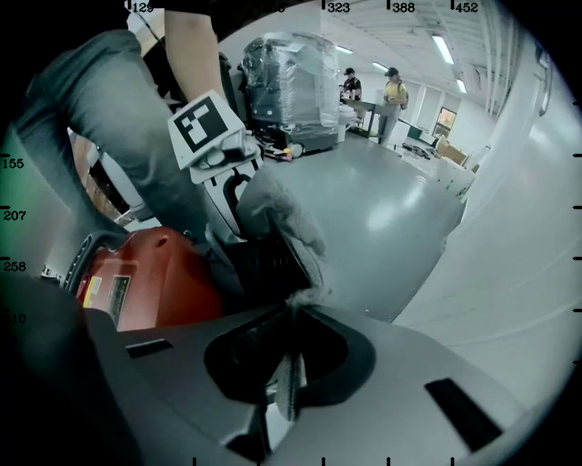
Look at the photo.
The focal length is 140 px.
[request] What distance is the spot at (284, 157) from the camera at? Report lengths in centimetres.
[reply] Approx. 109.7 cm
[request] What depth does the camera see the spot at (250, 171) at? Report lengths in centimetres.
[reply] Approx. 16.3 cm
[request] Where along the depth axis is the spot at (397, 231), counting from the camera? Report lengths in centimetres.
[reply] Approx. 67.0 cm
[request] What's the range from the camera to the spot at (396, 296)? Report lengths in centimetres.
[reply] Approx. 45.9 cm
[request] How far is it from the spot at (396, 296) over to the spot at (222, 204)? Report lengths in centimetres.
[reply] Approx. 65.8 cm
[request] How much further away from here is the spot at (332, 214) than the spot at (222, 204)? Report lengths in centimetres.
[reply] Approx. 57.6 cm
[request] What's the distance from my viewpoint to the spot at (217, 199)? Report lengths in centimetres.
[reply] Approx. 16.6 cm
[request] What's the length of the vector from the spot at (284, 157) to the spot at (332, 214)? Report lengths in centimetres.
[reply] Approx. 73.1 cm
